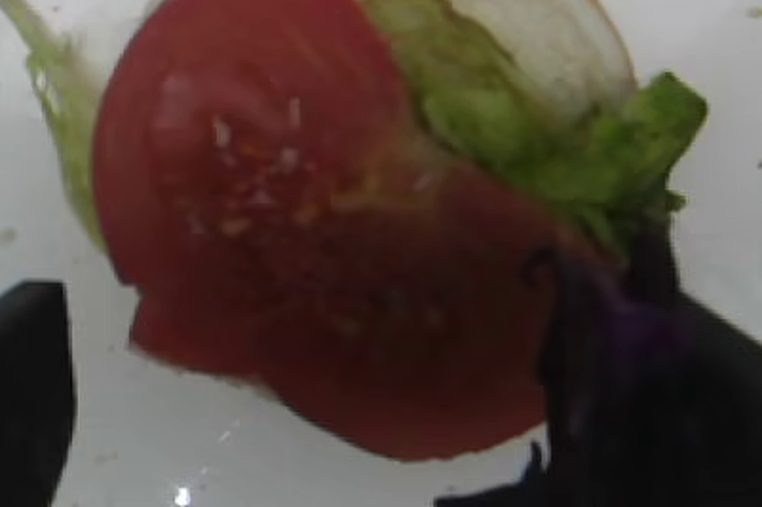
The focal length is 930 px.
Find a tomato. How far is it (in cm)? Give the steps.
Position in the image: (312, 253)
Endpoints: (266, 384), (401, 78)
Apparent size = √((401 − 266)² + (384 − 78)²) = 334 px
True size ≈ 5.1 cm
Depth = focal length × true size ÷ apparent size = 930 × 5.1 ÷ 334 = 14.2 cm
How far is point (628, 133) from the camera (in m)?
0.14
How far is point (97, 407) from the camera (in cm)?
18.0
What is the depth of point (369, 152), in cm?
13.7
